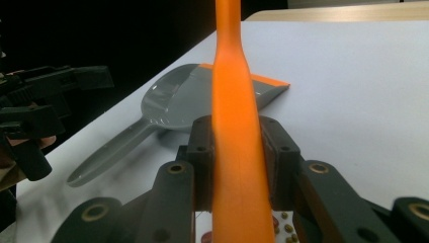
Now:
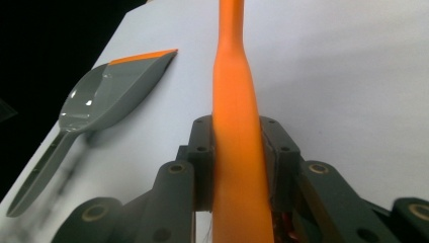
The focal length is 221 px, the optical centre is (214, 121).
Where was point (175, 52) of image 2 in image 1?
[287, 86]
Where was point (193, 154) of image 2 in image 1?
on the gripper
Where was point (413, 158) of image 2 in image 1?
out of view
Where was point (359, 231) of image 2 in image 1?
on the gripper
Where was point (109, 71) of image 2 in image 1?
[195, 72]
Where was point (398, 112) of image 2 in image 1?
out of view
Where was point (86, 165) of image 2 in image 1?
[152, 163]
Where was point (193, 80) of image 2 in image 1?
[310, 128]
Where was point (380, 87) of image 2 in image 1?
out of view
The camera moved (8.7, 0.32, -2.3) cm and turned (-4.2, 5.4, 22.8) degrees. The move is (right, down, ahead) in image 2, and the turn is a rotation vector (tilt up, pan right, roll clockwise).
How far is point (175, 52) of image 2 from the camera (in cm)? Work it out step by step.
Match in image 1: (287, 86)
Lens distortion: small
Corrected for the turn = (287, 86) rotated by (4.2, -5.4, -22.8) degrees = (244, 49)
Disparity in x = 244 - 175 = 69 px
Pixels from centre = 244 - 214 = 30 px
Depth = (focal length * move right - pixels from centre * move ahead) / disparity = (221 * 8.7 - 30 * (-2.3)) / 69 = (1922.7 - (-69)) / 69 = 1991.7 / 69 = 28.9 cm
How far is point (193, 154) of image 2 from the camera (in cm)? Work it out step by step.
Match in image 1: it moves with the camera, so can't triangulate
Estimated depth ~ 7.5 cm
